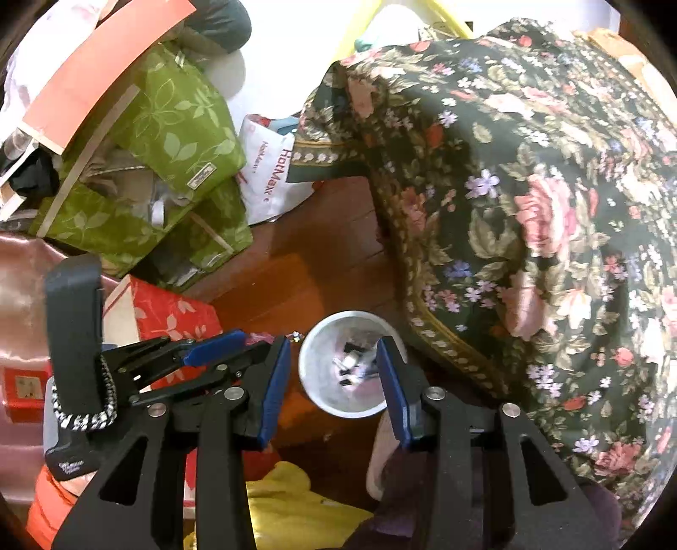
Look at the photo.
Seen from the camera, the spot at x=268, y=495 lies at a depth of 26.9 cm.
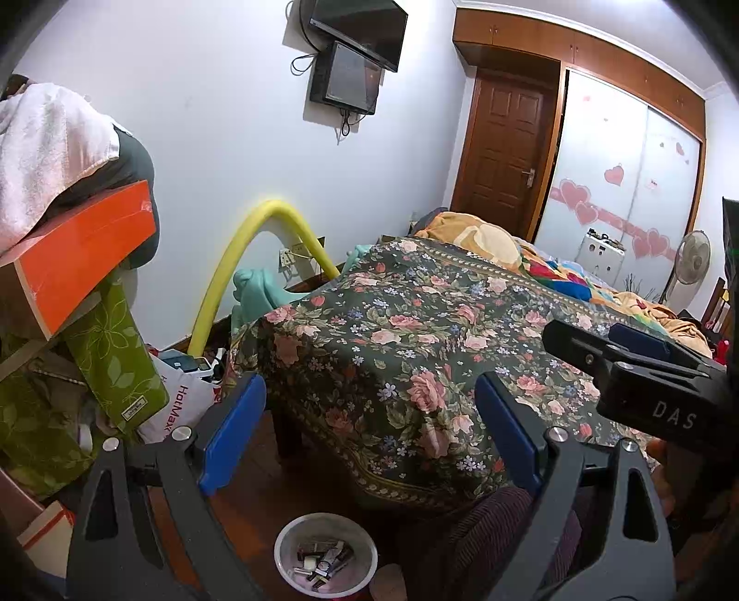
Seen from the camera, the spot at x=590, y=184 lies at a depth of 160.6 cm.
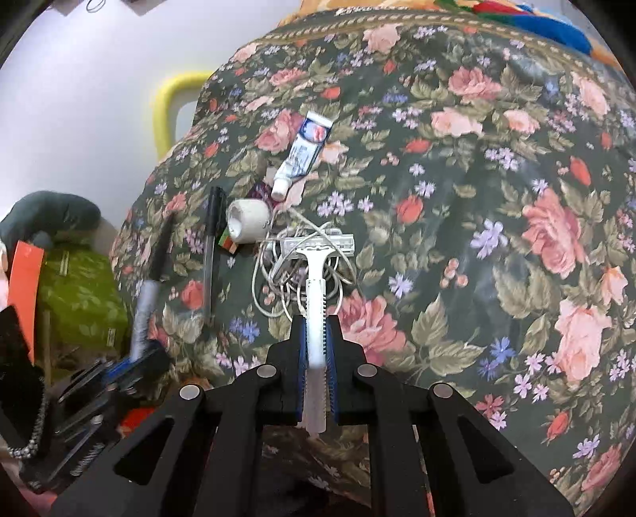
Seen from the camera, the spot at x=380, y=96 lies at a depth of 20.9 cm.
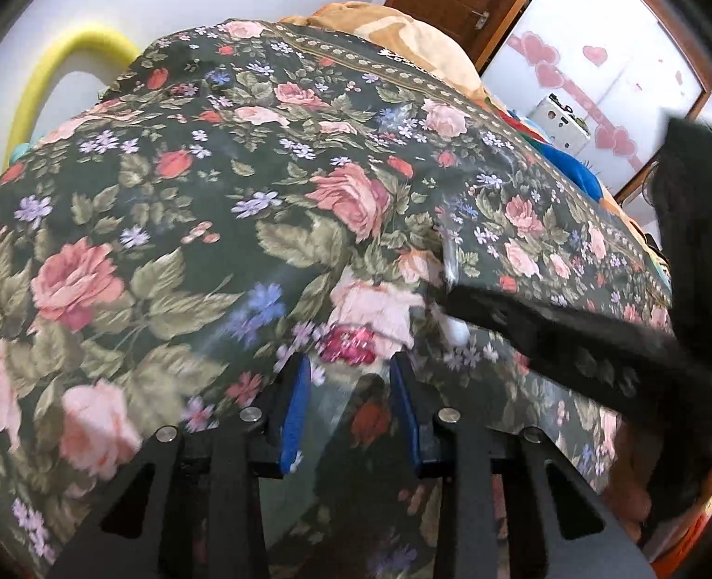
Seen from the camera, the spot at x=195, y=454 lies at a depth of 6.0 cm.
